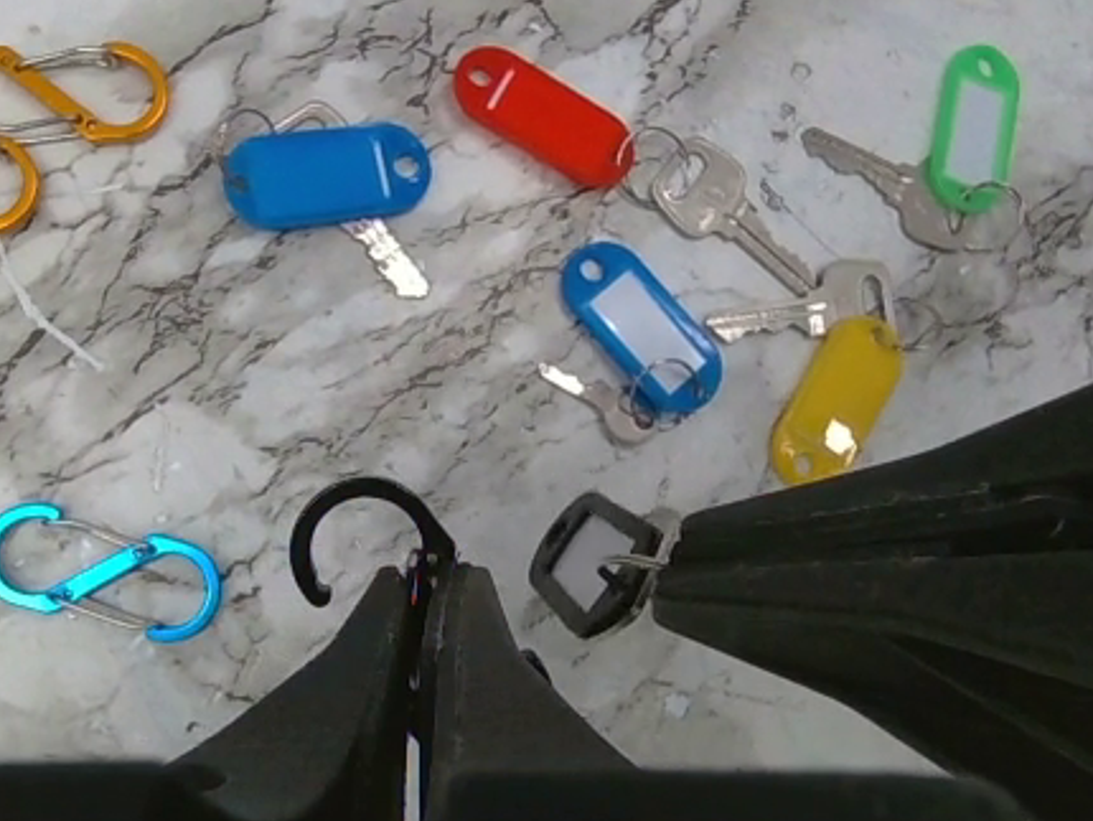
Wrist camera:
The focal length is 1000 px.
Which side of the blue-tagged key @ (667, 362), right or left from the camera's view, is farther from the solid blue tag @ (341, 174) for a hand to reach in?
Right.
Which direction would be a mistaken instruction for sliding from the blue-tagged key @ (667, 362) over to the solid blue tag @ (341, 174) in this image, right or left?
Right.
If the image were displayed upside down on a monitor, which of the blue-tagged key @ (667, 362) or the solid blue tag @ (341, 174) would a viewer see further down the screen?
The solid blue tag.
